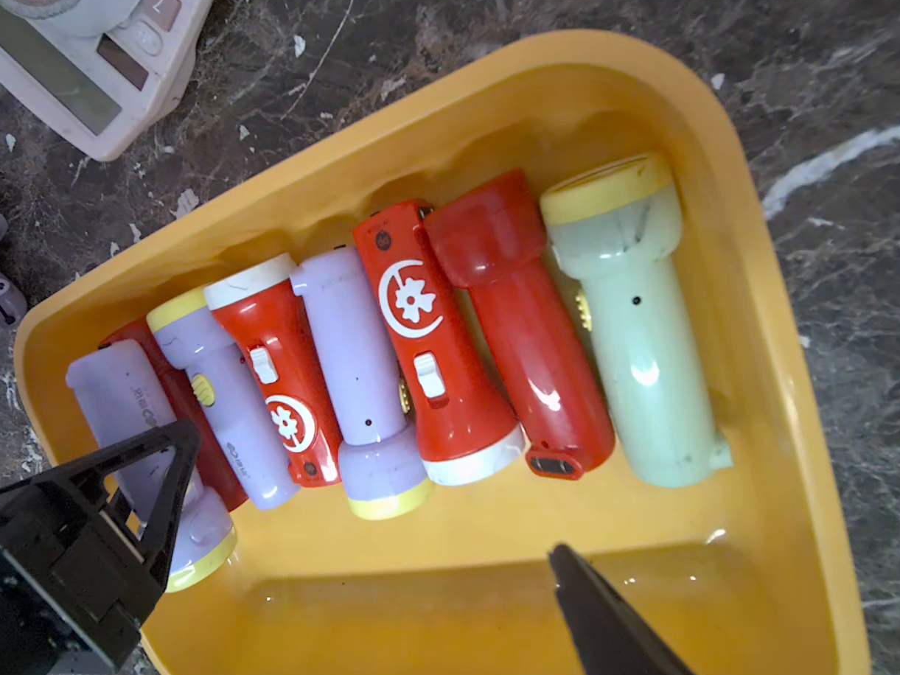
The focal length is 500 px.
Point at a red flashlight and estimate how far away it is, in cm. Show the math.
Pixel: (486, 233)
Opposite edges: (470, 192), (593, 468)
Size in pixels = √((593 − 470)² + (468 − 192)²) = 302 px
Physical size ≈ 11.6 cm
Distance from the camera = focal length × physical size ÷ size in pixels = 500 × 11.6 ÷ 302 = 19.2 cm
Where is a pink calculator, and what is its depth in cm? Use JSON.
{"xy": [99, 73], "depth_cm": 27.2}
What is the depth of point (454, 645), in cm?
25.1
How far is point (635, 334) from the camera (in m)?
0.181
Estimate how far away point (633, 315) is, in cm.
18.0
